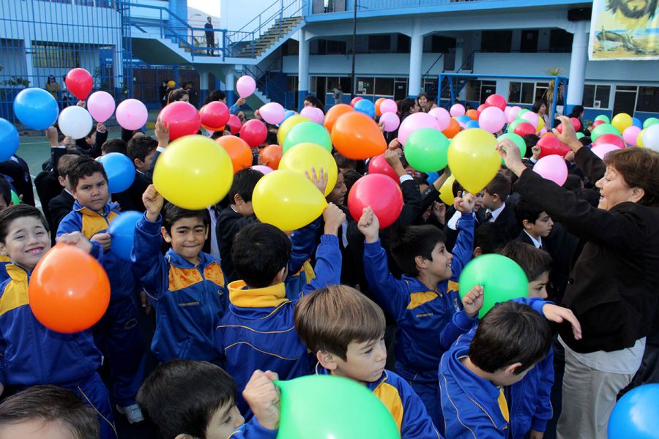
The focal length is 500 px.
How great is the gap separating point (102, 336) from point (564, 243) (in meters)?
2.89

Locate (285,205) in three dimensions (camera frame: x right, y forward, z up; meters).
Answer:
(-0.20, 2.28, 0.06)

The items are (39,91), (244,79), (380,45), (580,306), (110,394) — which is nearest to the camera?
(580,306)

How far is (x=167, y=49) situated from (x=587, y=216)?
1894 centimetres

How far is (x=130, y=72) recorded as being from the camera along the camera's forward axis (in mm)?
13469

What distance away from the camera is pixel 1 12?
14008mm

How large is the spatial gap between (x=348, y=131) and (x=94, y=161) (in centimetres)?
175

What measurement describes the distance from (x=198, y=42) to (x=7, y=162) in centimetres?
1975

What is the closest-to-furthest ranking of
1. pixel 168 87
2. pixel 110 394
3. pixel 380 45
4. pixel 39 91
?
1. pixel 110 394
2. pixel 39 91
3. pixel 168 87
4. pixel 380 45

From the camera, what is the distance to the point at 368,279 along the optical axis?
7.29ft

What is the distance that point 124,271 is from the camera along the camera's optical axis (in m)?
2.52

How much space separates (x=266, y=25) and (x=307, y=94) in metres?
6.18

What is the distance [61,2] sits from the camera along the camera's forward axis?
15.1m

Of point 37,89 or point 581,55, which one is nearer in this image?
point 37,89

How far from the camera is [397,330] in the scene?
96.0 inches

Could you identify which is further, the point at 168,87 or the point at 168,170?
the point at 168,87

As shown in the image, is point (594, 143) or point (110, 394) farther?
point (594, 143)

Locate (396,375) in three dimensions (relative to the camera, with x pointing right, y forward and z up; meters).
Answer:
(0.21, 1.56, -0.49)

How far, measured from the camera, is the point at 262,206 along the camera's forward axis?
92.4 inches

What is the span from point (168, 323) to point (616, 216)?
1912 mm

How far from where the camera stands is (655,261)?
1896mm

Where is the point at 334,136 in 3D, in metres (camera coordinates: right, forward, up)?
(0.04, 3.85, 0.64)

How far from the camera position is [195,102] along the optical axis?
32.7 ft
